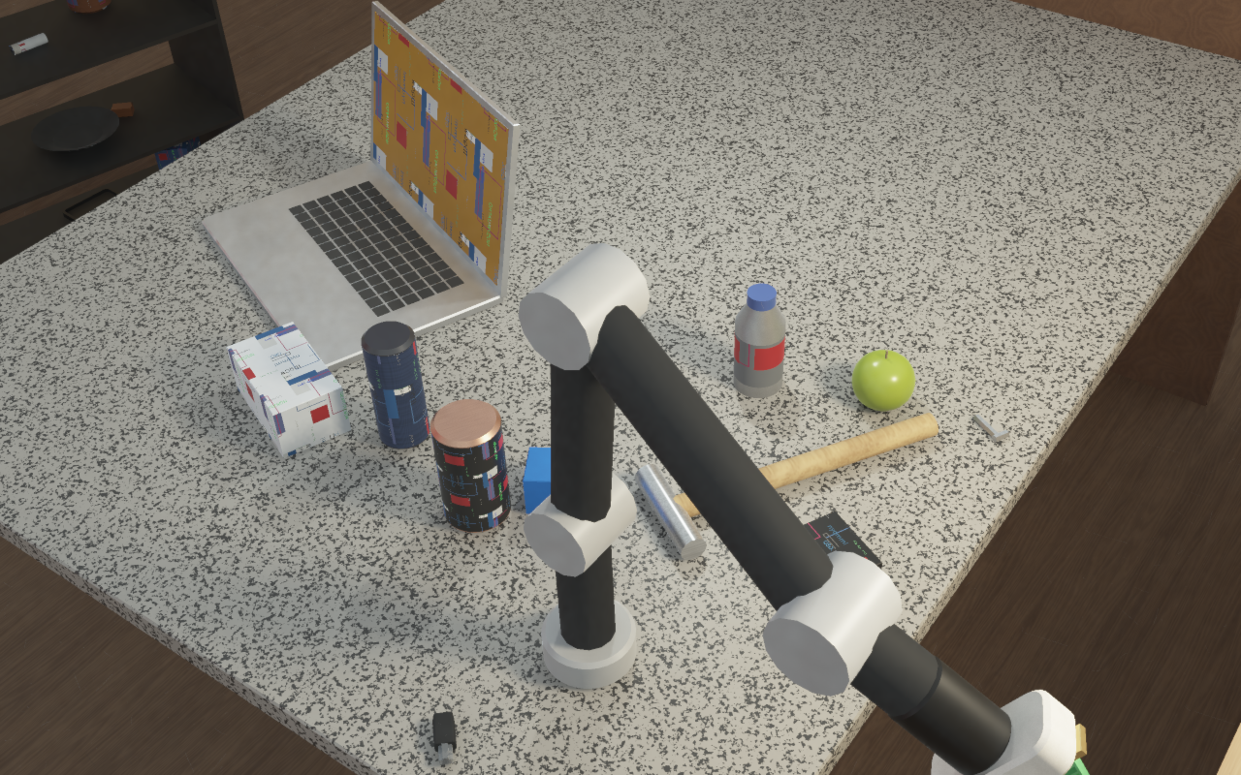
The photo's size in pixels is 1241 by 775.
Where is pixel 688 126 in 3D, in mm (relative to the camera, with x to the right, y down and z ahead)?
(93, -354, 1933)

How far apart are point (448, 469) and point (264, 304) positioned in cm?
44.1

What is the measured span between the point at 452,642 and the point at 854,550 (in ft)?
1.225

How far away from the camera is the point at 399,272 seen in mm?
1681

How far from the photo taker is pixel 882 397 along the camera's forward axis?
1.458 m

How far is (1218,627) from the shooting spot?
6.675 feet

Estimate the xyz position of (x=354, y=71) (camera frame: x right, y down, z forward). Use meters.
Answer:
(-0.388, -0.461, 2.076)

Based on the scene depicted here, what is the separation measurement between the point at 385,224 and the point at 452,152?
0.155 metres

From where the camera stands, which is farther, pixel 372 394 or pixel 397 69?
pixel 397 69

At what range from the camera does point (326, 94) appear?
6.654ft

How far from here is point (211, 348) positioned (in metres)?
1.607

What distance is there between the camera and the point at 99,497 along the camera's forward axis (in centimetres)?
143.4

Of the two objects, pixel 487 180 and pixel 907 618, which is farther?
pixel 487 180

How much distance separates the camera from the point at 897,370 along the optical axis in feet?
4.779

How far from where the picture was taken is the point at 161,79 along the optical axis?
2.892 m

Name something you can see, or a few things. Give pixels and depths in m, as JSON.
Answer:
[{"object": "laptop", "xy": [389, 212], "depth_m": 1.776}, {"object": "hex key", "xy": [990, 429], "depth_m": 1.458}]

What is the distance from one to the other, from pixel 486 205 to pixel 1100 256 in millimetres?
725

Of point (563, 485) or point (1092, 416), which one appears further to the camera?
point (1092, 416)
